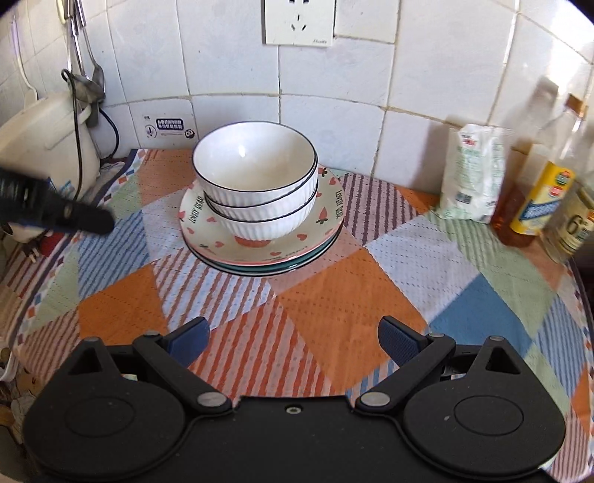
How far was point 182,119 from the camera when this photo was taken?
0.411 m

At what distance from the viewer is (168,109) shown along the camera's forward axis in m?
0.397

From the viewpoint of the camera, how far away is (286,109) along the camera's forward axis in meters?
0.363

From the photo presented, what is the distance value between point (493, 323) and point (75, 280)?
0.555 meters

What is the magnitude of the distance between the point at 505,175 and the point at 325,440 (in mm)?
438

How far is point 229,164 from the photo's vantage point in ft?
0.898

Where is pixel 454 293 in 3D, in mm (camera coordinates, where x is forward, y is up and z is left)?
(291, -43, -195)

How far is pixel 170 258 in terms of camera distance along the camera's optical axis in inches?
12.83

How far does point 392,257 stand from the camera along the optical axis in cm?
32.4

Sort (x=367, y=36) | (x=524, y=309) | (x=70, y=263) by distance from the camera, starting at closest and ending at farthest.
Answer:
(x=367, y=36), (x=524, y=309), (x=70, y=263)

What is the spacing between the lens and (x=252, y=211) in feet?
0.780

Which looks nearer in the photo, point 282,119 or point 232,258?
point 232,258

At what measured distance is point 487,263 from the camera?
31.9cm

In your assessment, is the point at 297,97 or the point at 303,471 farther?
the point at 297,97

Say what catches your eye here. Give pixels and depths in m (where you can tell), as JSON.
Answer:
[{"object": "bottles", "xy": [546, 201]}, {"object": "white bag", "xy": [473, 175], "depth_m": 0.303}, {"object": "bowls", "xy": [256, 186]}, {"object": "plates", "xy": [263, 252]}]

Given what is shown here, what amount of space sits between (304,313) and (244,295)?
6.8 centimetres

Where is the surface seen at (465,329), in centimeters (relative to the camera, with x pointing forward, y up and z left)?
(26.2, -8.2, -19.6)

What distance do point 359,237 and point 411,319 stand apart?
4.79 inches
